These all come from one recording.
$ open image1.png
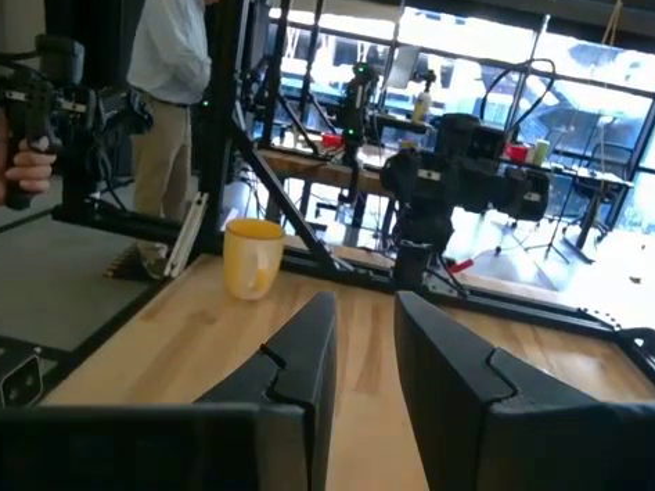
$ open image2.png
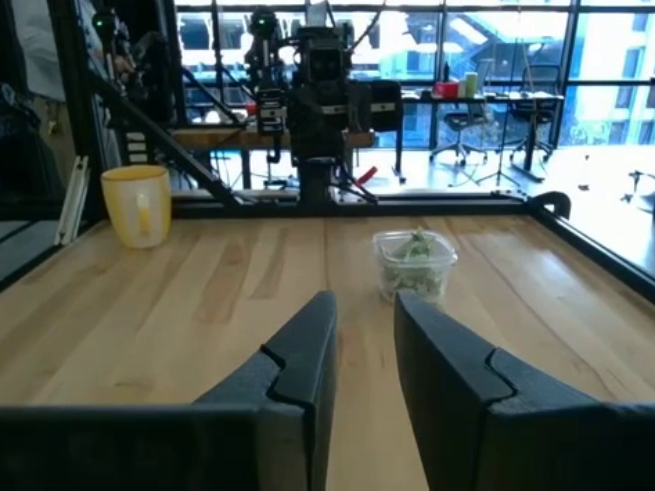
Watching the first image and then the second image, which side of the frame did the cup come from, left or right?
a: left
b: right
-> b
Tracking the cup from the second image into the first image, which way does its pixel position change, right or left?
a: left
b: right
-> b
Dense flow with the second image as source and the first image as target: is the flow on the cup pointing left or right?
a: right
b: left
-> a
